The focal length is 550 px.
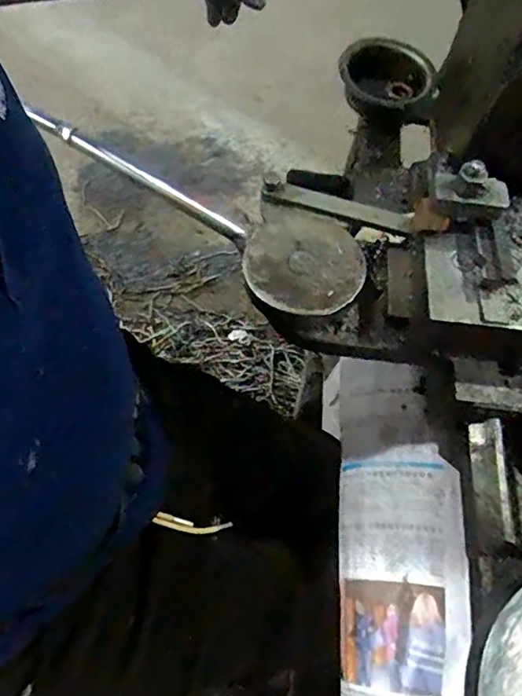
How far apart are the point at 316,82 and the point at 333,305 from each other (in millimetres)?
1176

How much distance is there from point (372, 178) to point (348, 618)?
0.543m

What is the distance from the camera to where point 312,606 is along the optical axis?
65.4 cm

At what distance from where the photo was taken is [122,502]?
1.460 ft

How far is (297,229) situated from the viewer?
464mm

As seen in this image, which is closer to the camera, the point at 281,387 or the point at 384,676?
the point at 384,676

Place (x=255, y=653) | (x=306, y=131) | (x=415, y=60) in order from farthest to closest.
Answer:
(x=306, y=131)
(x=415, y=60)
(x=255, y=653)

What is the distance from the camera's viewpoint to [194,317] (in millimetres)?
1412

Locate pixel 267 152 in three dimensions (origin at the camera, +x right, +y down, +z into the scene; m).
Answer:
(0.021, -0.608, 1.695)

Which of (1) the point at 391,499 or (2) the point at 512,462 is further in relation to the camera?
(1) the point at 391,499

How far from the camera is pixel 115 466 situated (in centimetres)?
42.8

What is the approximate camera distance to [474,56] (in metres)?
0.537

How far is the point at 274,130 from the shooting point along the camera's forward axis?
5.459 feet

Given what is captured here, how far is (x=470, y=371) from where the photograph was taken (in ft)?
1.453

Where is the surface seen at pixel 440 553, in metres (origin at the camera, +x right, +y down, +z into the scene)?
(0.157, 0.180, 0.479)

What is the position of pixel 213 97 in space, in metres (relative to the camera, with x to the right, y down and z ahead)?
(-0.159, -0.838, 1.828)

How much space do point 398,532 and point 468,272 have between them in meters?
0.242

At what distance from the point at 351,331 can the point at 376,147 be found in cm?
40.6

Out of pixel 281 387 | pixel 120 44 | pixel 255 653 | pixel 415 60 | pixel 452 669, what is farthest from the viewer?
pixel 120 44

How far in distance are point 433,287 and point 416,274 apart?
2.22 inches

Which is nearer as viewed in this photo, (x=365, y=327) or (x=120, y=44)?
(x=365, y=327)

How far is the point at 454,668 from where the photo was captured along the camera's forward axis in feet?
1.437

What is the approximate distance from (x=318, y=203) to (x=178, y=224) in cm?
110.0
